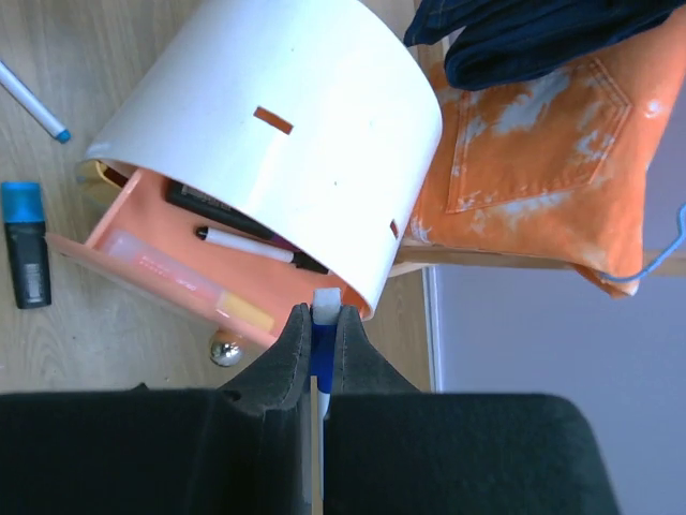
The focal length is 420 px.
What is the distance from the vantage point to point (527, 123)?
39.6 centimetres

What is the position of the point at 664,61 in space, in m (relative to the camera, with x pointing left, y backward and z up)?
(-0.255, -0.334, 0.159)

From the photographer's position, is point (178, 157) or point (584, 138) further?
point (584, 138)

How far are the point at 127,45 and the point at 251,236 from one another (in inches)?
10.27

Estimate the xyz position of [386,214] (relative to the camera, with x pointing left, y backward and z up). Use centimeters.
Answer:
(-2.7, -28.4, 3.1)

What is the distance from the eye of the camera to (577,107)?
1.189 ft

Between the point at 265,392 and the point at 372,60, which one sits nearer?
the point at 265,392

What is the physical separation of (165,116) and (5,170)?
21.8 cm

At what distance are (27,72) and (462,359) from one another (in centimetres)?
67.4

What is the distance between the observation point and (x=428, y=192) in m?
0.447

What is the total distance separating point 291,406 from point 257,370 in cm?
2.6

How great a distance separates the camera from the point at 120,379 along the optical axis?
41.0 cm

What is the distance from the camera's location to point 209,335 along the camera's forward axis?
46.5cm

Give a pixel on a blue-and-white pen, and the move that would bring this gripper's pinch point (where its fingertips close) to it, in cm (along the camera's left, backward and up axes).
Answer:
[325,304], offset (0.0, 1.6, 0.6)

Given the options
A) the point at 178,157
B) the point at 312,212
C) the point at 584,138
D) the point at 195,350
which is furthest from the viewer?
the point at 195,350

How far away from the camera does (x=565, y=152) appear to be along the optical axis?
356mm

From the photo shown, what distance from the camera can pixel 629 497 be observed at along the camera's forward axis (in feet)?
1.778

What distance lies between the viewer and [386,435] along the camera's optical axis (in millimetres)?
32
